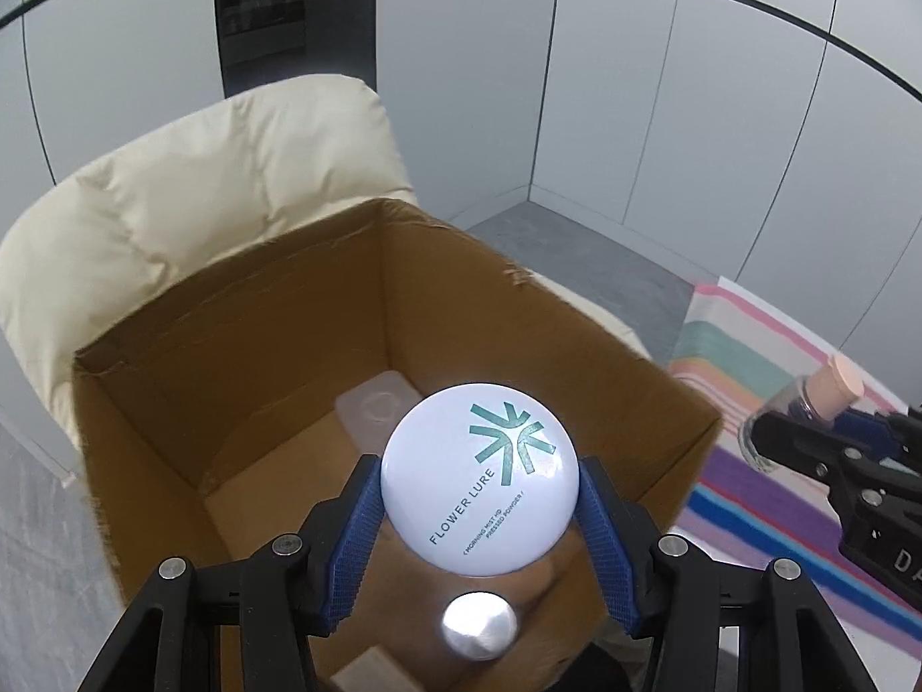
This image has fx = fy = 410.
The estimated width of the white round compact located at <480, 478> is 56 mm.
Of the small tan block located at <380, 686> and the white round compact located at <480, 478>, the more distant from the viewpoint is the small tan block.
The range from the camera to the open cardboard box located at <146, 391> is 233 mm.
